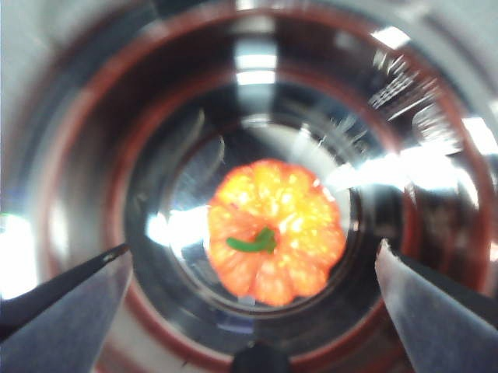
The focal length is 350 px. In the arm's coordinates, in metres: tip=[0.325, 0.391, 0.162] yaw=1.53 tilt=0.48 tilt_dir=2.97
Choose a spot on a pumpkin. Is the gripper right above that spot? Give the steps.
Pumpkin: at (277, 231)
Spot straight below the gripper: (249, 246)
Gap right in the image ≈ 0.014 m
Gap up in the image ≈ 0.007 m
Image right, in the arm's axes = (cos(yaw), sin(yaw)) = (cos(1.53), sin(1.53)) = (0.041, 0.999)
Image up, in the arm's axes = (-sin(yaw), cos(yaw)) = (-0.999, 0.041)
Move = gap right × image right + gap up × image up = 0.014 × (0.041, 0.999) + 0.007 × (-0.999, 0.041) = (-0.006, 0.014) m
Target = tip + move = (0.325, 0.391) + (-0.006, 0.014) = (0.319, 0.405) m
Length of the move = √((-0.006)² + 0.014²) = 0.015 m
Lined up (within 0.02 m)? 0.015 < 0.02, so yes
